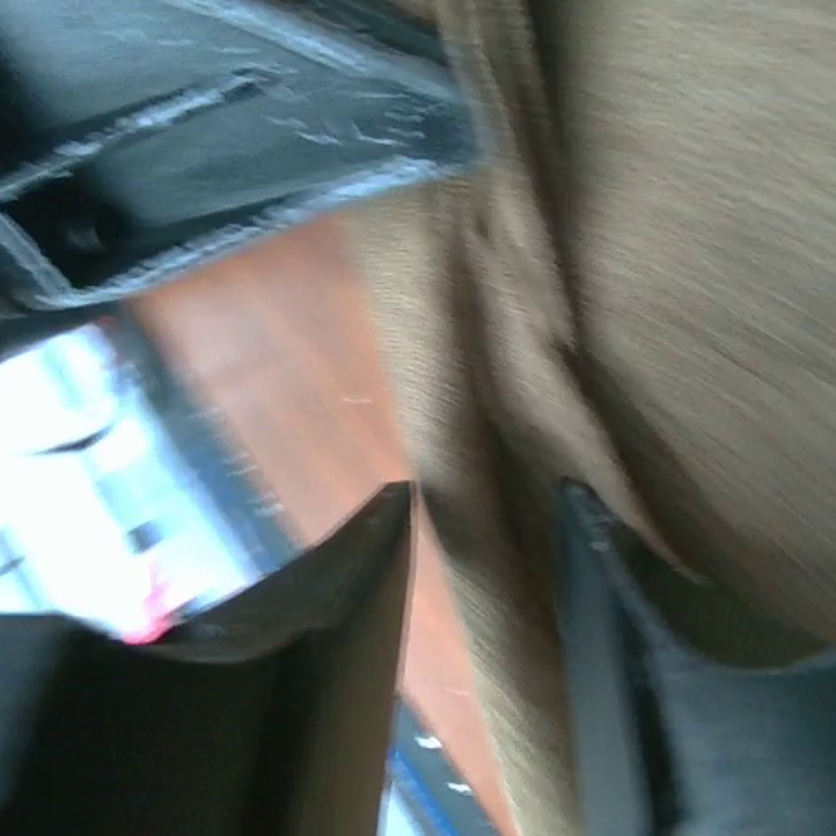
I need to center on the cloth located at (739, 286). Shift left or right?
right
